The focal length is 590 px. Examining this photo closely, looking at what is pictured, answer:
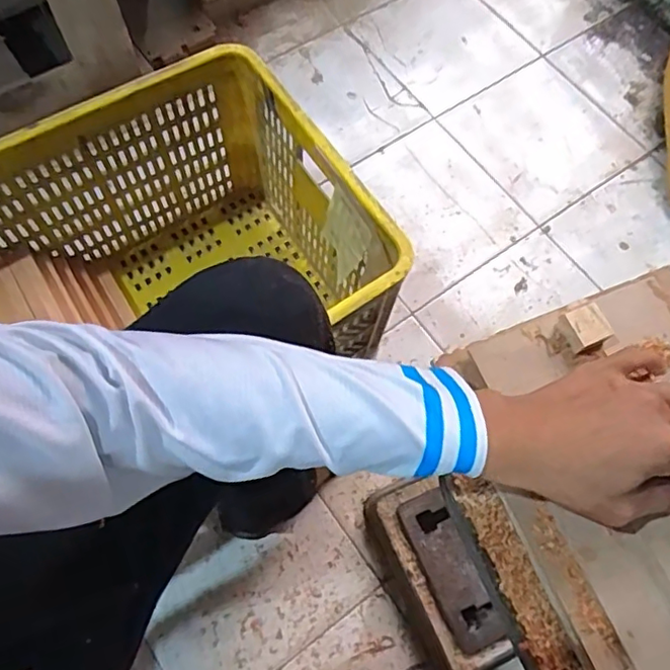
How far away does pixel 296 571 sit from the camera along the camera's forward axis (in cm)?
81.4

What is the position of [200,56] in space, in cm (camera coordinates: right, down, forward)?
(-17.3, -35.9, 75.6)

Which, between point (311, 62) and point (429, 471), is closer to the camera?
point (429, 471)

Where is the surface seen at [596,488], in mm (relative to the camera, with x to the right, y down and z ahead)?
(150, 88, 336)

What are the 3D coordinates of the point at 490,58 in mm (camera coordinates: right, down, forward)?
(314, -560, 1185)

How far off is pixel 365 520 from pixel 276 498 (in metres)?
0.227

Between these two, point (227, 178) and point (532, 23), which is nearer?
point (227, 178)

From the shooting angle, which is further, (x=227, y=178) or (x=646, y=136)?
(x=646, y=136)

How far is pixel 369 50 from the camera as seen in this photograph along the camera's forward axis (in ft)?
3.793

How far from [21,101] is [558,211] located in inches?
36.77

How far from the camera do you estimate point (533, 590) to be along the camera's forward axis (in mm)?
379

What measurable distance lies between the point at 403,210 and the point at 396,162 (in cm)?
10.1

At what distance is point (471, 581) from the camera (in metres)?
0.755

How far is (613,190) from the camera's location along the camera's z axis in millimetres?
1071

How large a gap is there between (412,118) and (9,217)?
71.0cm

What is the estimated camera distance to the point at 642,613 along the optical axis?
0.361 metres

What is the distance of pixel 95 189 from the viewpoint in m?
0.840

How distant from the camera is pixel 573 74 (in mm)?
1203

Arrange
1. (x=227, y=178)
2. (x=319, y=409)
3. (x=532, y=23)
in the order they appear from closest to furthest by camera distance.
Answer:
1. (x=319, y=409)
2. (x=227, y=178)
3. (x=532, y=23)

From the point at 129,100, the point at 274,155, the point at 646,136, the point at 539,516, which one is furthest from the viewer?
the point at 646,136

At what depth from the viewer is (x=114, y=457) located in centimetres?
32.5

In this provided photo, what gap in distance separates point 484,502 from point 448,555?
0.415 metres

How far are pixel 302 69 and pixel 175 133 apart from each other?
1.330 ft
